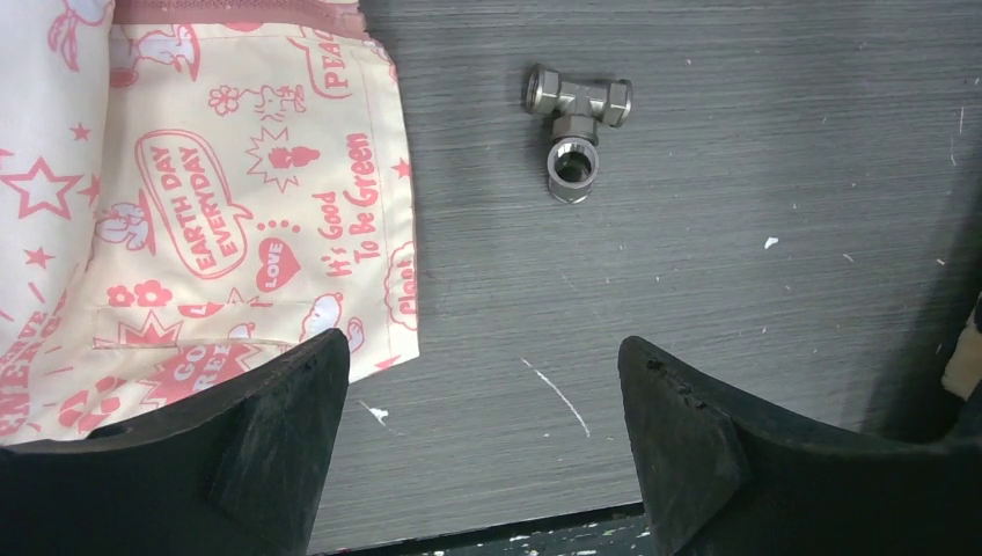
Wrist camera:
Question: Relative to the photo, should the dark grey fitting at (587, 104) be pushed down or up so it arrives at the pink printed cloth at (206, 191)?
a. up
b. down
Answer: b

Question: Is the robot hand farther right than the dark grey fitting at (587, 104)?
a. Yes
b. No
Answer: b

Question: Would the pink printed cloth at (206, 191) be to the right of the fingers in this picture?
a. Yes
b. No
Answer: b

